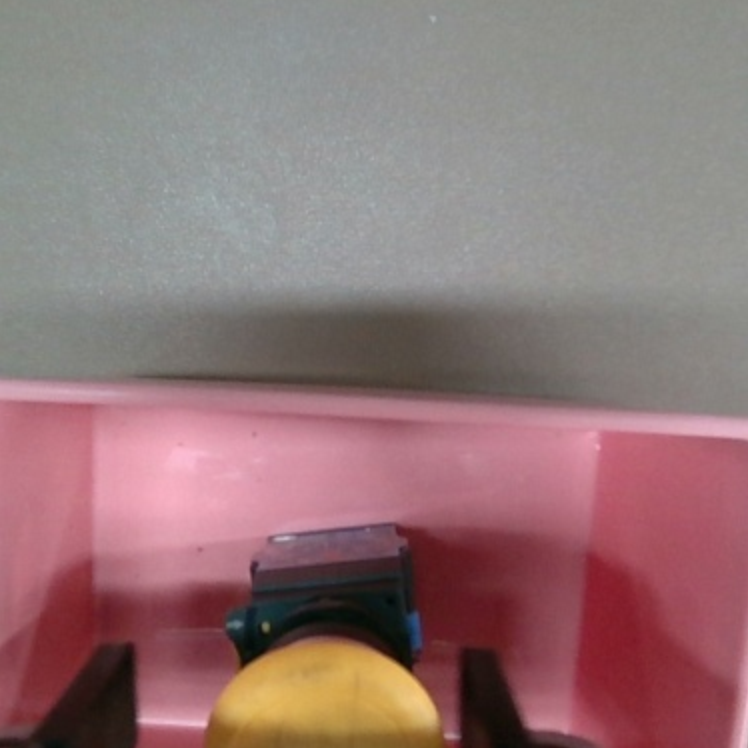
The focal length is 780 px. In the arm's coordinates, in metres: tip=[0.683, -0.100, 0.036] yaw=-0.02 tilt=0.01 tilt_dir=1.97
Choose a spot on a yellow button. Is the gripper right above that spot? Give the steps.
Yellow button: at (323, 735)
Going straight down, the gripper lands at: (302, 684)
Offset right in the picture ~ 0.006 m
Offset up in the picture ~ 0.011 m (measured in the arm's xy plane; from this camera angle, the point appears below the landing spot)
Picture right, in the arm's axes = (cos(yaw), sin(yaw)) = (cos(-0.02), sin(-0.02)) = (1.000, -0.020)
Picture up, in the arm's axes = (-sin(yaw), cos(yaw)) = (0.020, 1.000)
Move = offset right * picture right + offset up * picture up = 0.006 * (1.000, -0.020) + 0.011 * (0.020, 1.000) = (0.006, 0.011) m
Goal = tip + move = (0.683, -0.100) + (0.006, 0.011) = (0.689, -0.089) m
Distance to move = sqrt(0.006**2 + 0.011**2) = 0.013 m
Lined up (within 0.02 m)? 0.013 < 0.02, so yes
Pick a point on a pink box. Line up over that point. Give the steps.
Pink box: at (595, 545)
Going straight down, the gripper lands at: (302, 684)
Offset right in the picture ~ 0.074 m
Offset up in the picture ~ 0.017 m
Picture right, in the arm's axes = (cos(yaw), sin(yaw)) = (cos(-0.02), sin(-0.02)) = (1.000, -0.020)
Picture up, in the arm's axes = (-sin(yaw), cos(yaw)) = (0.020, 1.000)
Move = offset right * picture right + offset up * picture up = 0.074 * (1.000, -0.020) + 0.017 * (0.020, 1.000) = (0.074, 0.016) m
Goal = tip + move = (0.683, -0.100) + (0.074, 0.016) = (0.757, -0.084) m
Distance to move = sqrt(0.074**2 + 0.016**2) = 0.076 m
Already lined up (within 0.02 m)? 0.076 >= 0.02, so no
